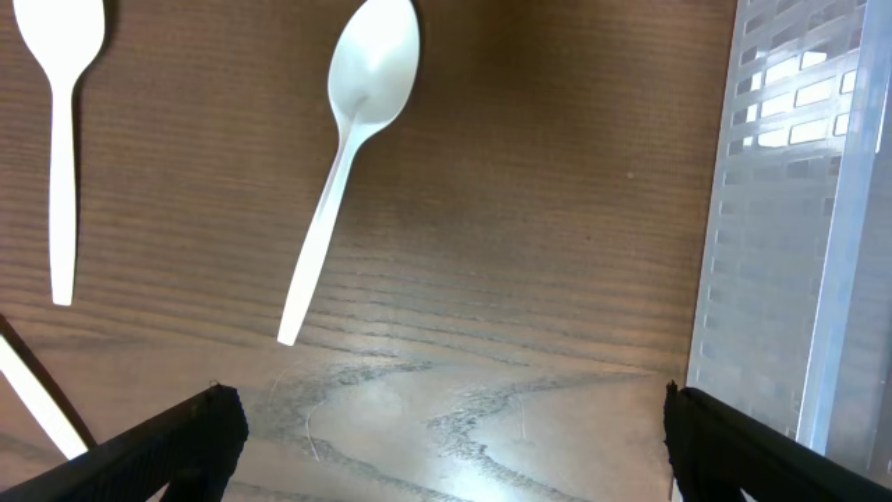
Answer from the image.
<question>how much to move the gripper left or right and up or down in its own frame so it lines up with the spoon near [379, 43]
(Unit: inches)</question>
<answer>Left 1.2 inches, up 2.6 inches.</answer>
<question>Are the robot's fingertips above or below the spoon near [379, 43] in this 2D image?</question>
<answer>Below.</answer>
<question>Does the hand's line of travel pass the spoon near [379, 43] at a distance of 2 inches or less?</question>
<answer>Nope.</answer>
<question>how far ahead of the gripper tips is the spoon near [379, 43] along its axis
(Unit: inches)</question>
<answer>About 6.0 inches.</answer>
